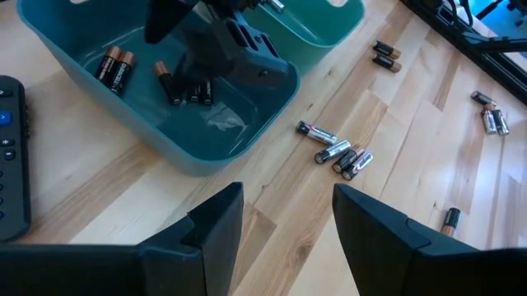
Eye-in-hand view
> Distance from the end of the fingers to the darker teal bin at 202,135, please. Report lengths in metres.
0.187 metres.
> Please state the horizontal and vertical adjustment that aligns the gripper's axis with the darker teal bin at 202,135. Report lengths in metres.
0.077 metres left; 0.023 metres down.
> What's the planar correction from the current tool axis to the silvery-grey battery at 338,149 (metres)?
0.075 metres right; 0.051 metres down.
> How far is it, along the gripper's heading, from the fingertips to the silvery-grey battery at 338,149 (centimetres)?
20.5 centimetres.
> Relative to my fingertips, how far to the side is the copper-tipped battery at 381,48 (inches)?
7.2 inches right.
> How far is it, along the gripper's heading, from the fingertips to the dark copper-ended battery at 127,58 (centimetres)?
18.9 centimetres.
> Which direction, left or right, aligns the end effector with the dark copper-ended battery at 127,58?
Left.
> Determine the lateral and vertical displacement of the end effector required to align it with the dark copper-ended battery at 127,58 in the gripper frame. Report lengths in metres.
0.152 metres left; 0.052 metres up.
